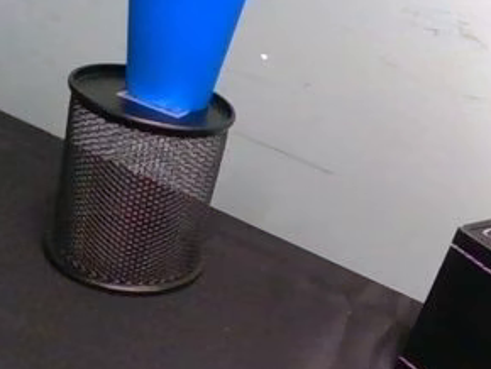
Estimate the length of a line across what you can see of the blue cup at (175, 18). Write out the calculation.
Physical span ≈ 5.0 cm
Endpoints: (129, 3), (231, 36)
Apparent span = √((231 − 129)² + (36 − 3)²) = 107 px
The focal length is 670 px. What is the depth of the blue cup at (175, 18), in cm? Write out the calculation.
Distance = focal length × physical span / apparent span = 670 × 5.0 / 107 = 31.3 cm
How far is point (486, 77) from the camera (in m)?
0.63
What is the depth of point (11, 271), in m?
0.34
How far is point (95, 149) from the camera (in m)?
0.32
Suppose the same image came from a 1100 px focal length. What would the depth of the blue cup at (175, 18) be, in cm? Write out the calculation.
Distance = focal length × physical span / apparent span = 1100 × 5.0 / 107 = 51.4 cm
